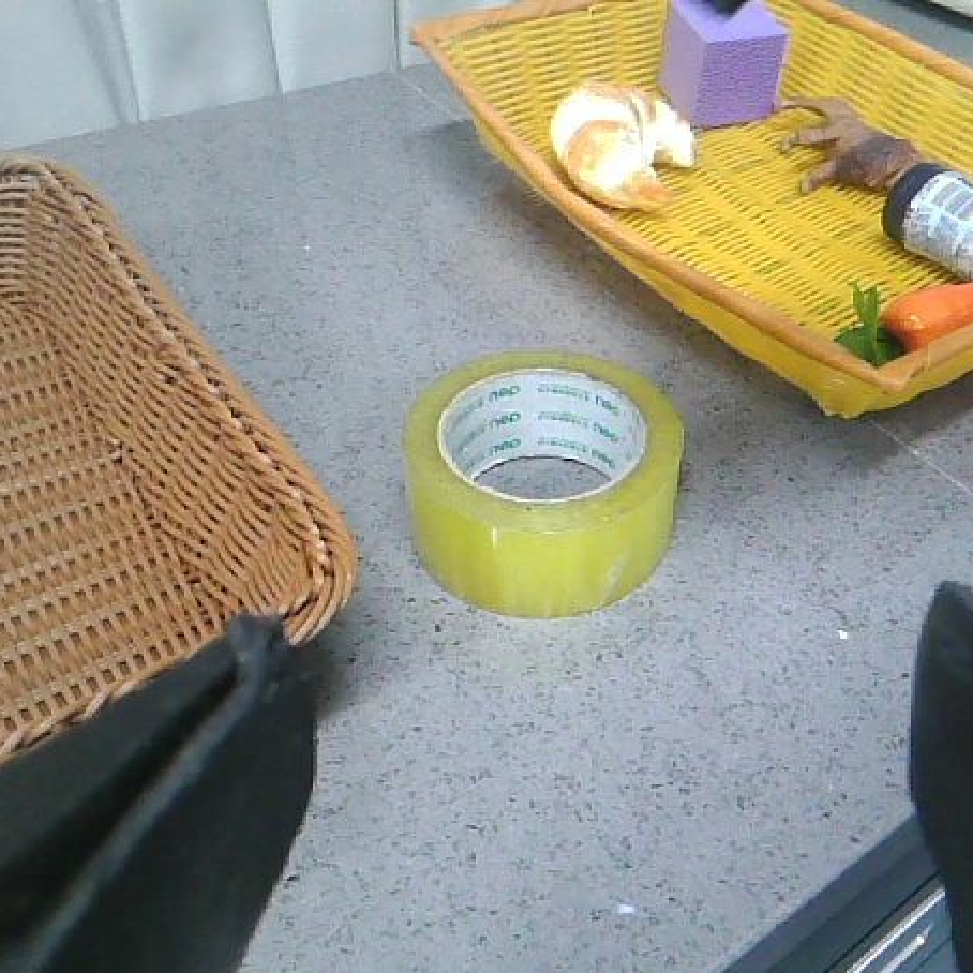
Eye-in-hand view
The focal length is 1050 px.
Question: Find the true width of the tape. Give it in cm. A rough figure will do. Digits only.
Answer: 10

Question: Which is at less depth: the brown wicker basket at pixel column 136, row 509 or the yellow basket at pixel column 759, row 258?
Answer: brown wicker basket

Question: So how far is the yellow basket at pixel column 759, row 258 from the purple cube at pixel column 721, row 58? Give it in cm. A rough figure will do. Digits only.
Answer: 16

